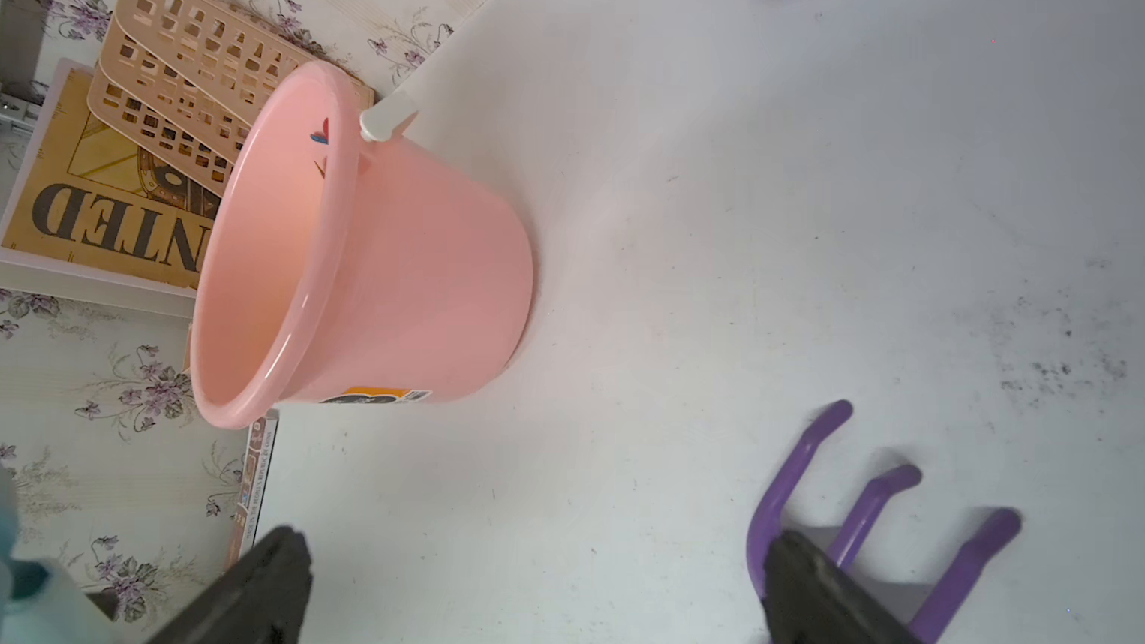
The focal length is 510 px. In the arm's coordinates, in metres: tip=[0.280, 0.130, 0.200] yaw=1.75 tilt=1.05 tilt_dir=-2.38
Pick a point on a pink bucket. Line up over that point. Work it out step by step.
Pink bucket: pixel (366, 281)
Going straight down, the gripper lands at: (828, 503)
Error right in the image ≈ -0.169 m
Error up in the image ≈ 0.101 m
Image right, in the arm's axes = (cos(yaw), sin(yaw)) = (cos(1.75), sin(1.75)) = (-0.178, 0.984)
Image up, in the arm's axes = (-sin(yaw), cos(yaw)) = (-0.984, -0.178)
Move = error right × image right + error up × image up = -0.169 × (-0.178, 0.984) + 0.101 × (-0.984, -0.178) = (-0.069, -0.184) m
New position = tip + move = (0.280, 0.130) + (-0.069, -0.184) = (0.211, -0.054) m
Length of the move = √((-0.069)² + (-0.184)²) = 0.197 m
Lined up to begin with (within 0.02 m)? 0.197 ≥ 0.02, so no
